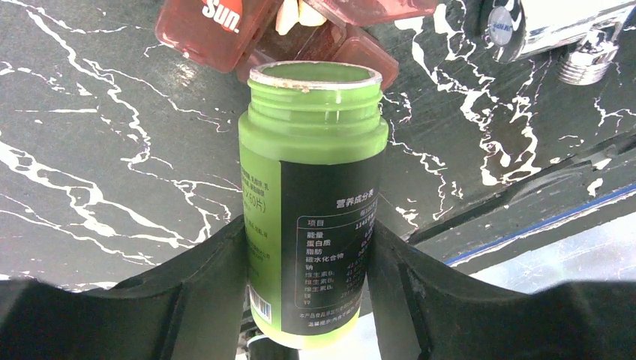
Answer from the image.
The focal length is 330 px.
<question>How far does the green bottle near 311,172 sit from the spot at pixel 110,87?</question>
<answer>0.108 m</answer>
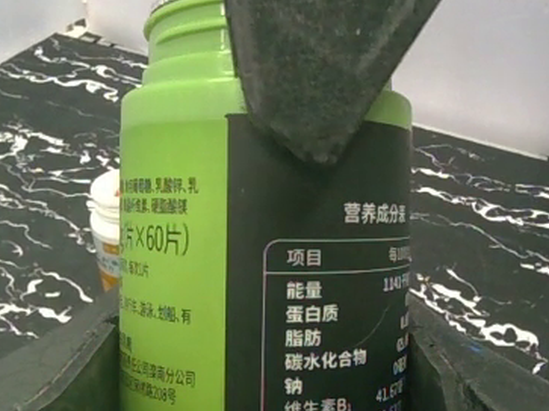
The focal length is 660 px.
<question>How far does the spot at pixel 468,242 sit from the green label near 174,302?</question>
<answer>0.544 m</answer>
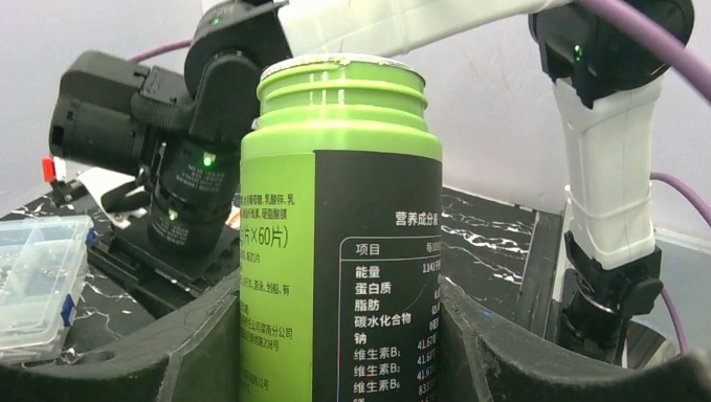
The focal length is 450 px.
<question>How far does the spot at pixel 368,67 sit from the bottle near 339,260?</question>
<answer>0.040 m</answer>
